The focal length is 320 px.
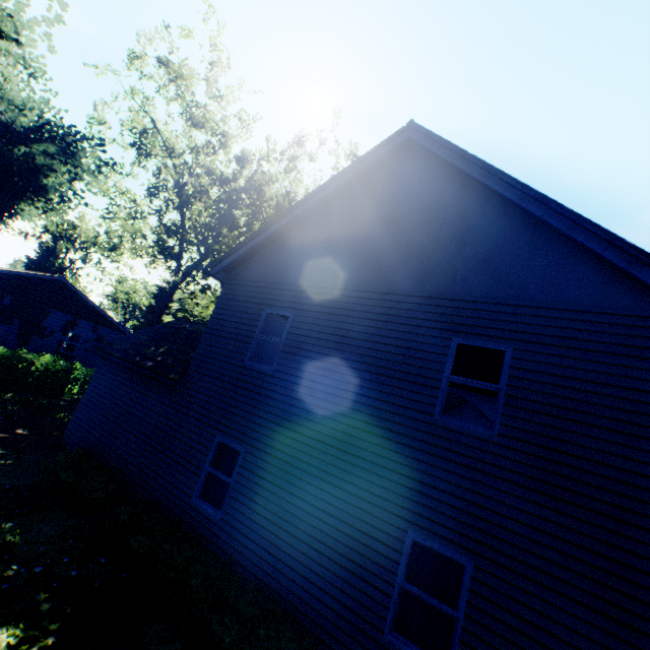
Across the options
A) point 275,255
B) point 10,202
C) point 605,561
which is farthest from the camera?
point 10,202

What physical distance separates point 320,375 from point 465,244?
13.9ft

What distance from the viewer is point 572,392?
16.9ft

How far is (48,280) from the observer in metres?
21.5

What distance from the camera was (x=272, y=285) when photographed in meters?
9.24

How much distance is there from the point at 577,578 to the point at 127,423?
11141 mm

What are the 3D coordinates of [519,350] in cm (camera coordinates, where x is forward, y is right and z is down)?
(570, 341, 45)

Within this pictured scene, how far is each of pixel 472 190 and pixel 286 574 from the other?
883 centimetres

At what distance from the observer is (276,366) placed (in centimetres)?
813

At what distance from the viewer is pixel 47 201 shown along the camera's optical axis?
2173cm

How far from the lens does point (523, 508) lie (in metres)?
4.91

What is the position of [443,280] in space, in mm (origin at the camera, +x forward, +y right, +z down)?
(6848, 2493, -931)

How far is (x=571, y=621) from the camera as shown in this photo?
4277mm

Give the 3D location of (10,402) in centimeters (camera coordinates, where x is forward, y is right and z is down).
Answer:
(1429, -1382, 342)

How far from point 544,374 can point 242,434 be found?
6446mm

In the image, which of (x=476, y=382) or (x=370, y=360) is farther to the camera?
(x=370, y=360)

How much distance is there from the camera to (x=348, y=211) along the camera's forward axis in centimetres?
888

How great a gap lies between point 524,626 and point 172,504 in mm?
7522

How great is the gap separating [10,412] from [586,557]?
59.9ft

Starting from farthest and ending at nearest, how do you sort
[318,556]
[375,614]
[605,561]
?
[318,556], [375,614], [605,561]

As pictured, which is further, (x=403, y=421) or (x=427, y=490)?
(x=403, y=421)

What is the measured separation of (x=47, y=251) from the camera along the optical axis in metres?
60.8

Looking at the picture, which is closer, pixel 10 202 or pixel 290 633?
pixel 290 633
